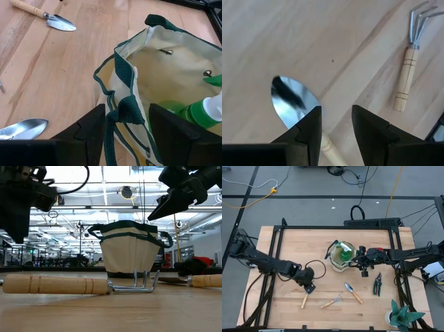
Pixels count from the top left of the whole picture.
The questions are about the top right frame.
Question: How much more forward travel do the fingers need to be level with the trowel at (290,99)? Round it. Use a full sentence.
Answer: Along the gripper's pointing direction, the trowel at (290,99) lies ahead of the fingertips by 6 centimetres.

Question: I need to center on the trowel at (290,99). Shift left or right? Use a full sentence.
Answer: Aligning the TCP with the trowel at (290,99) requires a shift to the left.

